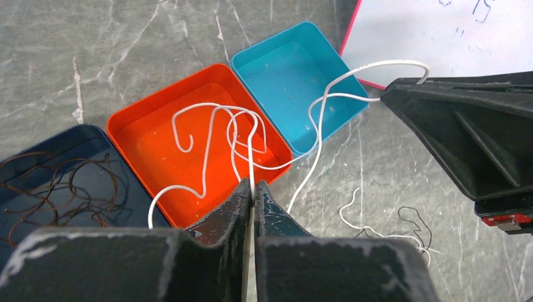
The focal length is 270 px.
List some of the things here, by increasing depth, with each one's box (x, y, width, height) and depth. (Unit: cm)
- brown cord: [0, 152, 120, 97], 34.0 cm
- blue tray: [0, 125, 170, 142], 34.5 cm
- orange tray: [107, 64, 185, 164], 38.1 cm
- blue tray: [230, 21, 138, 134], 48.7 cm
- whiteboard: [340, 0, 193, 87], 50.2 cm

